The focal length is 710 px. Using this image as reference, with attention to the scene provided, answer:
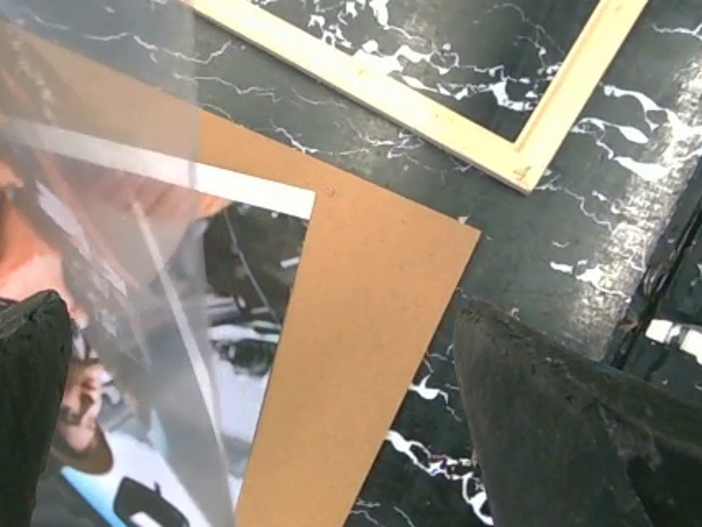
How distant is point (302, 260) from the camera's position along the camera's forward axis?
414 millimetres

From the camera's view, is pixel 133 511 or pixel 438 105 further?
pixel 133 511

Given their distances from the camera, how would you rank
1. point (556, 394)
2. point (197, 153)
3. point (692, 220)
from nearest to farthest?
point (556, 394)
point (692, 220)
point (197, 153)

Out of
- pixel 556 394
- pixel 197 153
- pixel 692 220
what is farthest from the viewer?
pixel 197 153

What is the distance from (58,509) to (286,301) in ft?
0.659

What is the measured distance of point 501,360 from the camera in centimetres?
12.1

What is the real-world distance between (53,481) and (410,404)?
0.231m

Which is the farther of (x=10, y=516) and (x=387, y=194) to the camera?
(x=387, y=194)

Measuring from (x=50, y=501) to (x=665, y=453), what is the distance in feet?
1.470

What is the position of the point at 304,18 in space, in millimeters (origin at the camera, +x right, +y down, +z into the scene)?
(-28, -146, 414)

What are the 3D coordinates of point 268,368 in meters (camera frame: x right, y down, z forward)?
(-0.050, 0.061, 0.418)

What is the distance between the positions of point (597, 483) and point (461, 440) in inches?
13.06

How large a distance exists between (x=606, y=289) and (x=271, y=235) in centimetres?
18.6

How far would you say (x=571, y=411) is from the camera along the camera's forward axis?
9.3 cm

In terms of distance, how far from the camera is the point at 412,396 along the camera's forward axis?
0.412 metres

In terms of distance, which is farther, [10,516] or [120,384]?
[120,384]

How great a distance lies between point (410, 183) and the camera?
40.9cm

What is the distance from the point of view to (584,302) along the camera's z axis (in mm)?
399

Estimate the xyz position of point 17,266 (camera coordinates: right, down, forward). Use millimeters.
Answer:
(-216, 2, 438)

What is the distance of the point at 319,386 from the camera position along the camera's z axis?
0.415 metres

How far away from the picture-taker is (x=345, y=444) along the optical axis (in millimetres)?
414

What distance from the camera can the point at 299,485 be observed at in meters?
0.418

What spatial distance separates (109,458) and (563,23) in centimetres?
37.0
